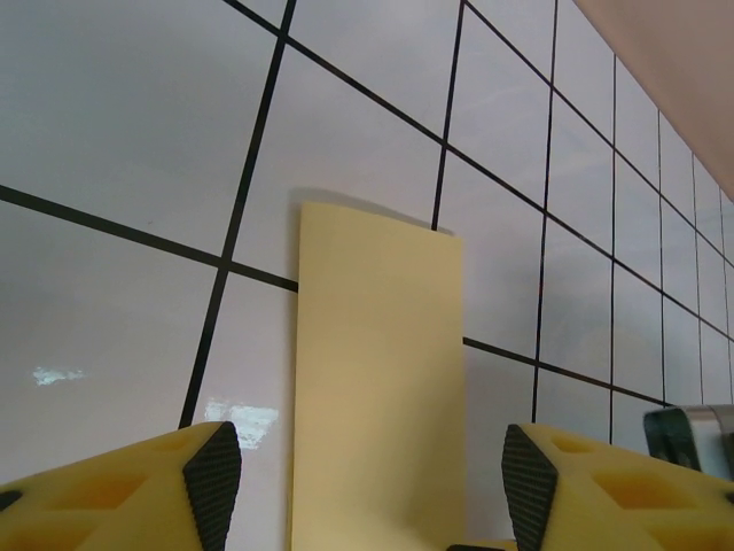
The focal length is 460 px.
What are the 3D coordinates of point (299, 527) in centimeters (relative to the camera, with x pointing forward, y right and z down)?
(16.6, -2.4, 9.2)

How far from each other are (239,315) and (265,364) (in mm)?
21

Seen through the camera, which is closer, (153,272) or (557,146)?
(153,272)

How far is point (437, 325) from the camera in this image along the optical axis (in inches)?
8.80

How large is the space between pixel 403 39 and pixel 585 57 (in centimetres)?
21.7

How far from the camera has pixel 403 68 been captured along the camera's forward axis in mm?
229

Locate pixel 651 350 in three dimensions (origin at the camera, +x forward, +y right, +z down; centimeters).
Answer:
(38.4, 24.5, 6.2)

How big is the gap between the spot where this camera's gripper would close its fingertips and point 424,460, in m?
0.128

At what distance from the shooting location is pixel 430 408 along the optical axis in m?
0.214

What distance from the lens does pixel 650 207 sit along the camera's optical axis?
0.420 meters

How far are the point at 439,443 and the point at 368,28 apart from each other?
202 mm

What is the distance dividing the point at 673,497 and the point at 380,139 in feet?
0.598

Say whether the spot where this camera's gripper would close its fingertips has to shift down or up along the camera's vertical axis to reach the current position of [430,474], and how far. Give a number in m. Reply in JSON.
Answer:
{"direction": "down", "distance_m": 0.057}

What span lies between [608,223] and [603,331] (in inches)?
3.49

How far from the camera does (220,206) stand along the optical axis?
0.531ft

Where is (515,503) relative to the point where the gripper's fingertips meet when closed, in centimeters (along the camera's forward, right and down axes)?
(-0.6, 2.8, 0.9)

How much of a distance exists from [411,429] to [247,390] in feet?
0.270

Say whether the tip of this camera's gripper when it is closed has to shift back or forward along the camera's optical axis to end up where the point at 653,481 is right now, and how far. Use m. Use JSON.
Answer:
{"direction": "back", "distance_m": 0.025}

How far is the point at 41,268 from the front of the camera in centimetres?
12.7

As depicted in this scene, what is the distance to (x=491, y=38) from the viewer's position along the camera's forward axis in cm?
28.3

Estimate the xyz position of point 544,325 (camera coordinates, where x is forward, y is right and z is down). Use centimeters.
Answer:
(28.4, 11.2, 3.0)

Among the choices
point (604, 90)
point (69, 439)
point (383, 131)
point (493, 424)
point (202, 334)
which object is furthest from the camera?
point (604, 90)

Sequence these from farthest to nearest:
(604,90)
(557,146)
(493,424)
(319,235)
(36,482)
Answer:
(604,90) → (557,146) → (493,424) → (319,235) → (36,482)

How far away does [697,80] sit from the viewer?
47.0 centimetres

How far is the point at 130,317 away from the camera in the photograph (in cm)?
13.9

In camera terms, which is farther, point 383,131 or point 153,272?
point 383,131

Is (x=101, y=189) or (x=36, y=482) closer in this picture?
(x=36, y=482)
